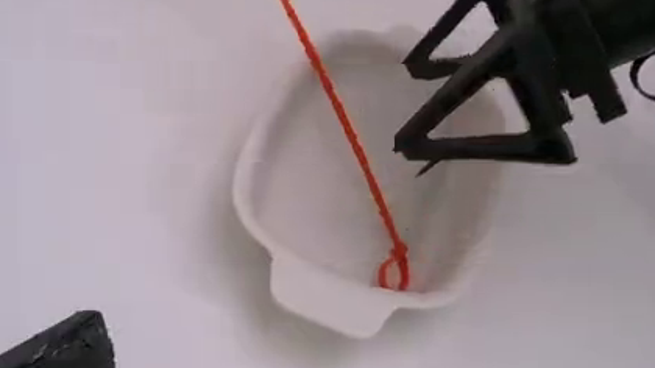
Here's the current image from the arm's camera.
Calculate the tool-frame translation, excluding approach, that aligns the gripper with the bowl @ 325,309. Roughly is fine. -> Shift 4 centimetres left and 13 centimetres down.
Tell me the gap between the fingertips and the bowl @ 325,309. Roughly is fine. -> I estimate 20 centimetres.
